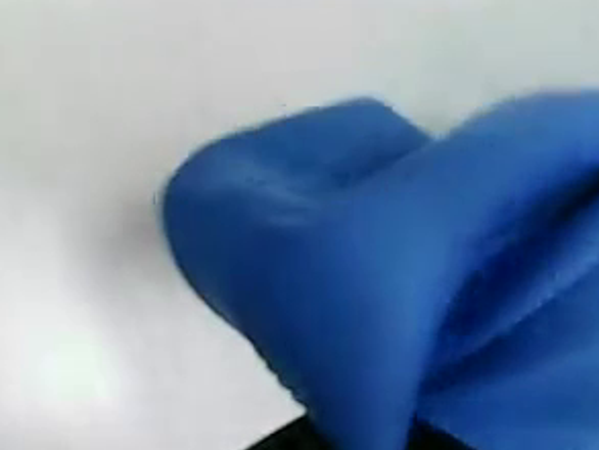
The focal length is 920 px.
1. Please verify whether the lens is less than 20cm from pixel (90, 123).
yes
2. What's the camera's distance to pixel (56, 236), in cm?
16.6cm
3. Which one's nearer, pixel (70, 117) or pixel (309, 440)?
pixel (309, 440)
4. How far back from the lens is pixel (520, 3), in cm?
14.6cm
